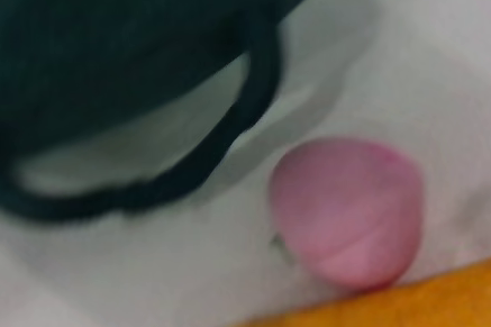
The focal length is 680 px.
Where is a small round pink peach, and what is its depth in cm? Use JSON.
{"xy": [345, 194], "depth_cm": 29.1}
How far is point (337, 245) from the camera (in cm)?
28.7
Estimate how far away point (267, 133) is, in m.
0.349
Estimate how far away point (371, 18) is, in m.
0.368
